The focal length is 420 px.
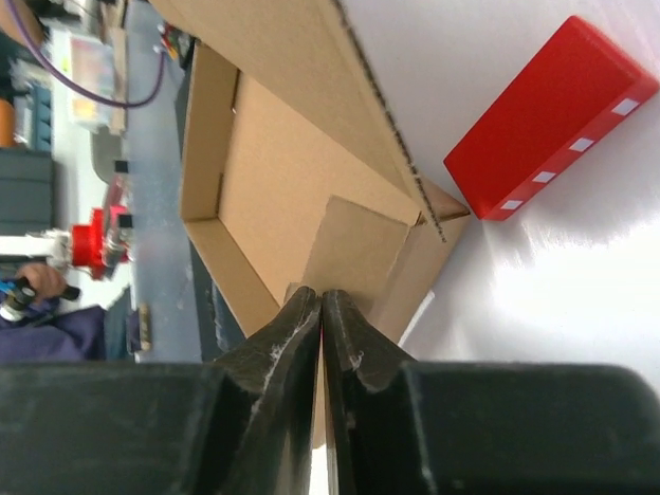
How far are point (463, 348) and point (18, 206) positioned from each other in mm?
1800

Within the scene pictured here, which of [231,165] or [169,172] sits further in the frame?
[169,172]

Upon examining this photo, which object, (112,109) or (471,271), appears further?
(112,109)

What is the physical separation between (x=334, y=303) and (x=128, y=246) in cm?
84.2

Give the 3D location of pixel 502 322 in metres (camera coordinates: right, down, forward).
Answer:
(0.061, 0.026, 0.147)

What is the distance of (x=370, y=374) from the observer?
0.073 metres

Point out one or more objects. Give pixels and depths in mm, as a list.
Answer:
- paper box [266, 144]: 266 mm
- red block [547, 117]: 119 mm

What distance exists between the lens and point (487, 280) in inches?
6.00

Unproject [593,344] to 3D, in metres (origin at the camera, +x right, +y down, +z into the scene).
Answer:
(0.078, 0.029, 0.123)

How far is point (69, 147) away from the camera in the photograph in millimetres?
1623

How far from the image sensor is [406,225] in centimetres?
12.8

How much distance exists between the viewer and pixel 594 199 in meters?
0.121

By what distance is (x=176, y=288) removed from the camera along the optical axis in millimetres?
529

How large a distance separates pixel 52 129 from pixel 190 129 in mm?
1871

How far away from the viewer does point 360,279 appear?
136 mm

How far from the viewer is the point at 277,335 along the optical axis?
0.314 feet

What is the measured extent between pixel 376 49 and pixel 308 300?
0.454 ft

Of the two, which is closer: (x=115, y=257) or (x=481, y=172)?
(x=481, y=172)
